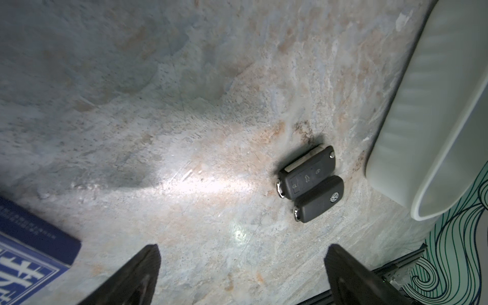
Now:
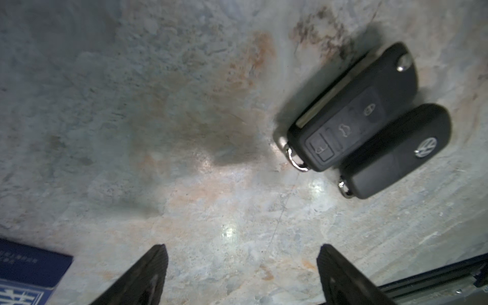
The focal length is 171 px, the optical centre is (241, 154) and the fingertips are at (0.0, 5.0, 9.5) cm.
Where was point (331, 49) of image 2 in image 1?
[305, 138]
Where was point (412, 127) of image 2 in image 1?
[330, 185]
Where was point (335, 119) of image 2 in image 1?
[304, 172]
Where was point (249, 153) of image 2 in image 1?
[255, 180]
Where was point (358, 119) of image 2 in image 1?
[313, 174]
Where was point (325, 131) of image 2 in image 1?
[299, 176]
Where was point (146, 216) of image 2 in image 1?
[170, 211]
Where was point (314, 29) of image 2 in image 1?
[301, 127]
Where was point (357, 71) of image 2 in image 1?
[315, 152]
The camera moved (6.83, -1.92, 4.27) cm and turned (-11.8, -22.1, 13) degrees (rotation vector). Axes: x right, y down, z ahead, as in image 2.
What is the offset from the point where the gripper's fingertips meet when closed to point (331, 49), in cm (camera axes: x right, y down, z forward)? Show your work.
Same point in image 1: (305, 138)
Lens distortion: small
Corrected for the turn = (305, 138) rotated by (11.8, 22.1, -13) degrees = (393, 63)
Shift in x = 393 - 331 = 62 px
Pixels from centre = 393 - 241 = 152 px
Depth = (focal length · move right - pixels from centre · move ahead) / shift = (171 · 6.83 - 152 · 4.27) / 62 = (1167.93 - 649.04) / 62 = 518.89 / 62 = 8.4 cm
Right of the camera ≈ 4.4 cm
Down from the camera ≈ -4.8 cm
From the fingertips = (right, down, depth) - fingertips = (4.4, -4.8, 8.4) - (0.0, 5.0, 9.5) = (4.4, -9.8, -1.1) cm
If I closed now, would that point be between the fingertips? no
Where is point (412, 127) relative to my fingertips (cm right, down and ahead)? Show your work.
Same point in image 1: (330, 185)
Lens distortion: small
Corrected for the turn = (330, 185) rotated by (11.8, 22.1, -13) degrees = (443, 116)
Shift in x = 443 - 412 = 31 px
Pixels from centre = 443 - 241 = 202 px
Depth = (focal length · move right - pixels from centre · move ahead) / shift = (171 · 6.83 - 202 · 4.27) / 31 = (1167.93 - 862.54) / 31 = 305.39 / 31 = 9.9 cm
Right of the camera = (x - centre x) · depth / focal length = (412 - 241) · 9.9 / 171 = 9.9 cm
Down from the camera = (y - centre y) · depth / focal length = (127 - 154) · 9.9 / 171 = -1.6 cm
From the fingertips = (right, down, depth) - fingertips = (9.9, -1.6, 9.9) - (0.0, 5.0, 9.5) = (9.9, -6.6, 0.4) cm
If I closed now, would that point be between the fingertips? no
